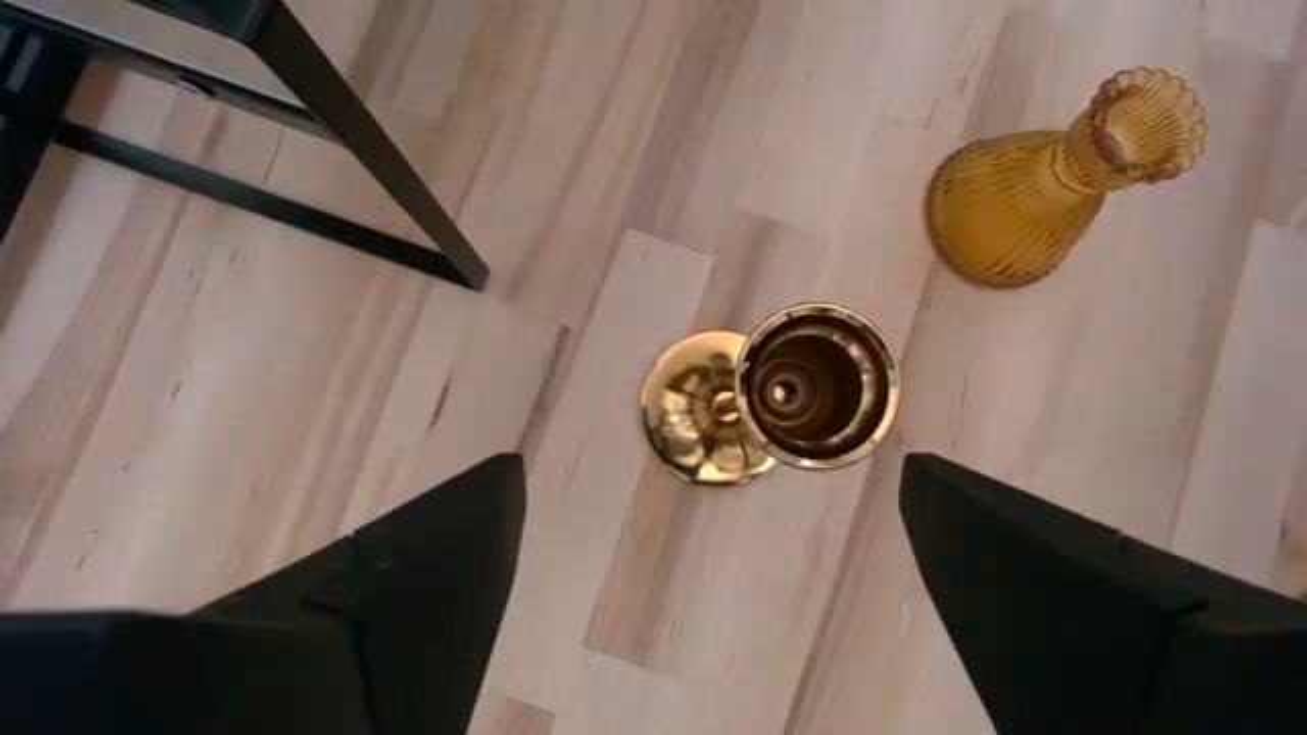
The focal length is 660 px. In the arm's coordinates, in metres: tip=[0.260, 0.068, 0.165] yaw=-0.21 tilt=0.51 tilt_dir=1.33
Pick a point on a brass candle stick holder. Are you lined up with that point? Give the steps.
Brass candle stick holder: at (787, 388)
Spot straight below the gripper: (676, 486)
Offset right in the picture ≈ 0.016 m
Offset up in the picture ≈ 0.020 m
Picture right, in the arm's axes = (cos(yaw), sin(yaw)) = (cos(-0.21), sin(-0.21)) = (0.978, -0.208)
Picture up, in the arm's axes = (-sin(yaw), cos(yaw)) = (0.208, 0.978)
Move = offset right * picture right + offset up * picture up = 0.016 * (0.978, -0.208) + 0.020 * (0.208, 0.978) = (0.020, 0.016) m
Goal = tip + move = (0.260, 0.068) + (0.020, 0.016) = (0.280, 0.084) m
Length of the move = sqrt(0.020^2 + 0.016^2) = 0.026 m
Lined up (within 0.02 m)? 0.026 >= 0.02, so no
